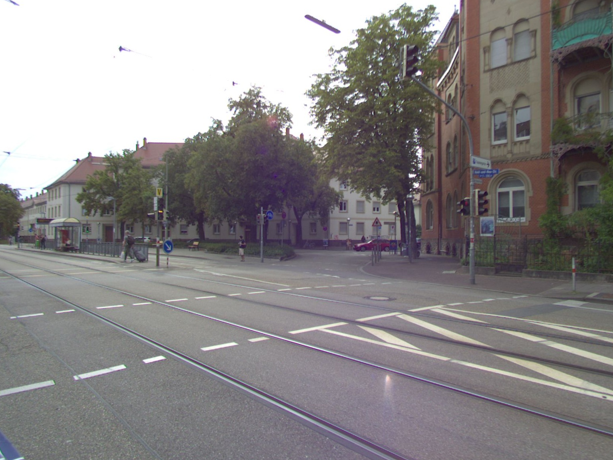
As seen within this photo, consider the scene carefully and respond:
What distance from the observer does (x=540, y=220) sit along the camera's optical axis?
17138 mm

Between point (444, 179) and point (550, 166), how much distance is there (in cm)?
1395

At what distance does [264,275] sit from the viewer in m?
16.3

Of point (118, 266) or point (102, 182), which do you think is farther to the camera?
point (102, 182)

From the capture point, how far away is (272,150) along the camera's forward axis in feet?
94.6

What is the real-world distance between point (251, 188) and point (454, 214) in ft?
48.8

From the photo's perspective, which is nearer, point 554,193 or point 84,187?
point 554,193

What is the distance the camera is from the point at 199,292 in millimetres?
10611

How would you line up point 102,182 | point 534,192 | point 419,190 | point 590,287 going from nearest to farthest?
point 590,287 < point 534,192 < point 419,190 < point 102,182

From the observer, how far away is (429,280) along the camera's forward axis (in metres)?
14.8

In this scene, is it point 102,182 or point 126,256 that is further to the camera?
point 102,182

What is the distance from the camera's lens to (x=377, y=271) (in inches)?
741

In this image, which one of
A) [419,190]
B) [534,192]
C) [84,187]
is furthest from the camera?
[84,187]

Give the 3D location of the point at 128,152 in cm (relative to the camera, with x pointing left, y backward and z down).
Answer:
(2921, -6467, -1232)

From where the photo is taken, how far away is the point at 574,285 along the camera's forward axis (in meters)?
12.5

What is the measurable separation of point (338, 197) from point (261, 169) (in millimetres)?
22403

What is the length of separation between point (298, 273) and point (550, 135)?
13450mm

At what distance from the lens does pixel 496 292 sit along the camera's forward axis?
39.1 feet

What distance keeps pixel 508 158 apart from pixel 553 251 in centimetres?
753

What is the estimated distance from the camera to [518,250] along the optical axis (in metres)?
18.1

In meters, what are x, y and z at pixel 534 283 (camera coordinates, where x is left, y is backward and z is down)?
(-7.36, -13.02, 1.68)

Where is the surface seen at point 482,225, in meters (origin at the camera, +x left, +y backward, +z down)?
(-8.48, -19.39, -0.20)

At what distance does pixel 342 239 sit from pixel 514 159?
3656 centimetres
